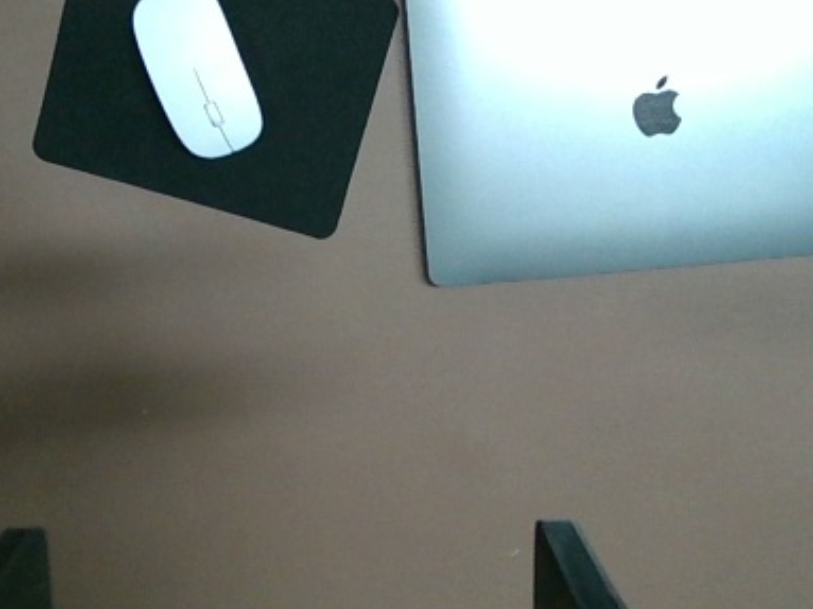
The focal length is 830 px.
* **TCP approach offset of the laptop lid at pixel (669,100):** 36.8 cm.
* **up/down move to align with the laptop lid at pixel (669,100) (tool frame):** 11.4 cm up.
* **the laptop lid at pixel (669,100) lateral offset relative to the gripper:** 21.4 cm right.
